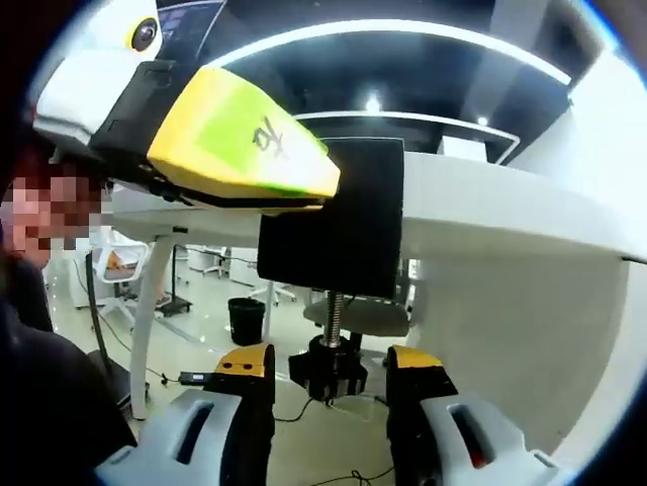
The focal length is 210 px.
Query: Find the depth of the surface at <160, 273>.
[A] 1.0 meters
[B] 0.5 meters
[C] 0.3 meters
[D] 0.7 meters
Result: B
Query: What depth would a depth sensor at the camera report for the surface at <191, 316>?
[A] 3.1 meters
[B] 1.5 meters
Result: B
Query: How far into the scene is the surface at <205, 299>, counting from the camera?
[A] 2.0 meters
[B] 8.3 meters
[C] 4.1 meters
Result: A
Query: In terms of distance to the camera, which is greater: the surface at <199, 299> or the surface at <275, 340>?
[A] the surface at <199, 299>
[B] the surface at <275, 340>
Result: A
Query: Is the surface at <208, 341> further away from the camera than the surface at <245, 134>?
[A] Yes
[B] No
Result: A
